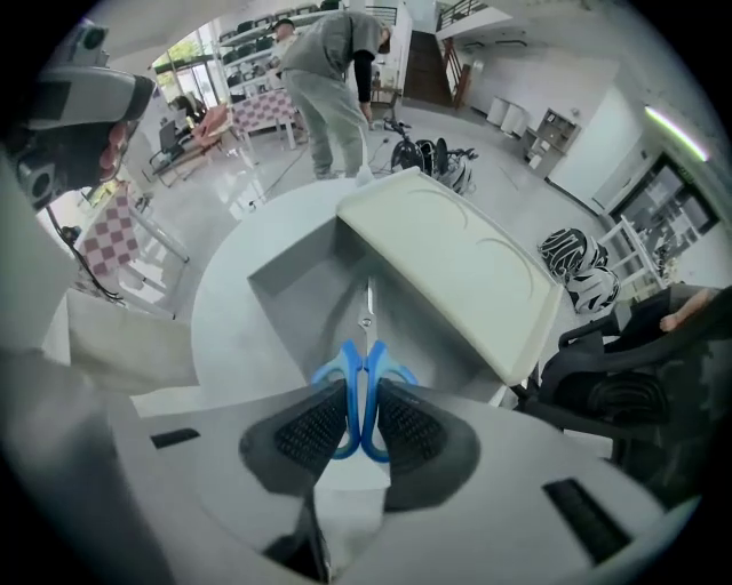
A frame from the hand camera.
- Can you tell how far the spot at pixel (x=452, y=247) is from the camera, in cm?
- ~15.5 centimeters.
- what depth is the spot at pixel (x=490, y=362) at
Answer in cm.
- ~11.5 centimeters.
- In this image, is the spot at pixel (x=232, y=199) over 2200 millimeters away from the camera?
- No.
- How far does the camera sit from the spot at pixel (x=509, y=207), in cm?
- ~133.8 centimeters.
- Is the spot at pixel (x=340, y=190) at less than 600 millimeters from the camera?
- Yes.
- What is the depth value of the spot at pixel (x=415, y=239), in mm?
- ~158 millimeters.
